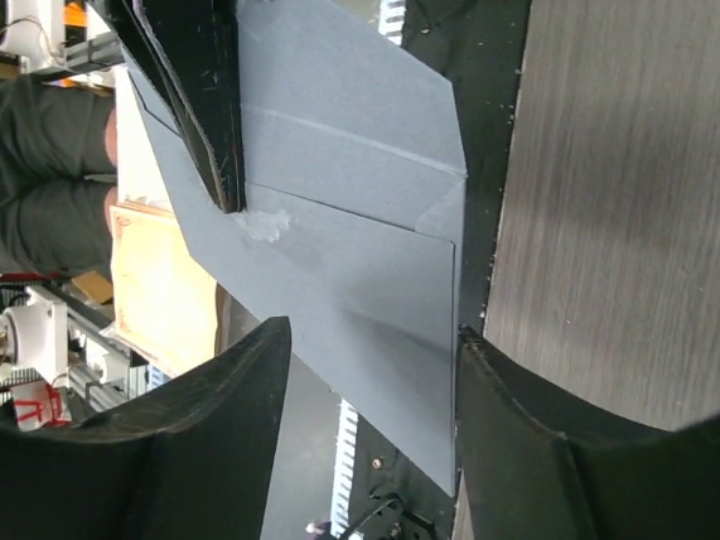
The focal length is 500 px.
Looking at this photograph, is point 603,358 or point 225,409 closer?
point 225,409

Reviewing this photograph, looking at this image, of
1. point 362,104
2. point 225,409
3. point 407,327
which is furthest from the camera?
point 407,327

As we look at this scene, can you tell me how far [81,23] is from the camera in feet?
2.629

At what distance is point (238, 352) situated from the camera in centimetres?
11.6

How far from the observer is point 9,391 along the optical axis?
2.571 meters

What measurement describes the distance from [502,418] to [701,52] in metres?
0.267

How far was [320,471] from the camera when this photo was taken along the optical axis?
1.570 feet

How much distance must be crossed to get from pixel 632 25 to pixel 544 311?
0.176 meters

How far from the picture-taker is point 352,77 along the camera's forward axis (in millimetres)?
114

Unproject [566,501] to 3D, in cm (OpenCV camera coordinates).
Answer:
(2.6, 2.9, 6.0)

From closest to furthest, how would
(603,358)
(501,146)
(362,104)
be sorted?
1. (362,104)
2. (603,358)
3. (501,146)

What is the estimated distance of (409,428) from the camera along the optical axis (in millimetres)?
161

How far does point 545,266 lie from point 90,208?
77.5 centimetres

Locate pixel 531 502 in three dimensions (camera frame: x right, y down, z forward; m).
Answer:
(0.026, 0.035, 0.073)

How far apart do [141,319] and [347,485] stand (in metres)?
0.373

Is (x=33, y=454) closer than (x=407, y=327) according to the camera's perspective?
Yes

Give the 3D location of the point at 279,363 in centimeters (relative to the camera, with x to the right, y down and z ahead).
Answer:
(-2.3, 2.7, 14.1)

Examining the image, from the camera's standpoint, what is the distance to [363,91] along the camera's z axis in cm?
11.3

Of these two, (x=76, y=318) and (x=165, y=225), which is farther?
(x=76, y=318)

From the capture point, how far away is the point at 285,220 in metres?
0.170

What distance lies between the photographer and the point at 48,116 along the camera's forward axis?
0.798 metres

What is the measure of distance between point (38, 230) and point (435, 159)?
0.925 meters

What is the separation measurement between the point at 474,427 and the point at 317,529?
43.6cm
